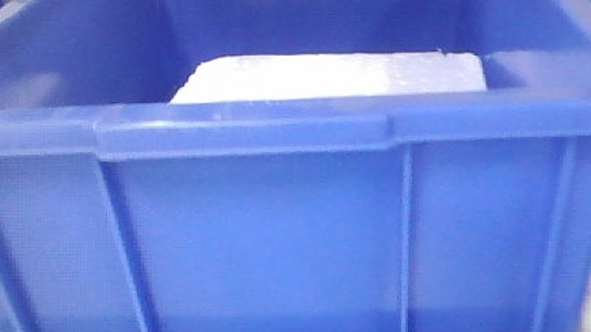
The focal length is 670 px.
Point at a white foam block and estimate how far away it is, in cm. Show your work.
Pixel: (419, 72)
Endpoints: (188, 80), (482, 70)
Size in the image = sqrt((482 - 188)^2 + (80 - 70)^2) = 294 px
Actual size ≈ 23.3 cm
Depth = focal length * actual size / size in the image = 670 * 23.3 / 294 = 53.1 cm
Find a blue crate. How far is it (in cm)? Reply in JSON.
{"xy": [133, 235], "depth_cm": 32.4}
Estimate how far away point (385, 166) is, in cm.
29.3
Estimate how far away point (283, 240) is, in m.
0.322
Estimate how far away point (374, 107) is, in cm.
26.8
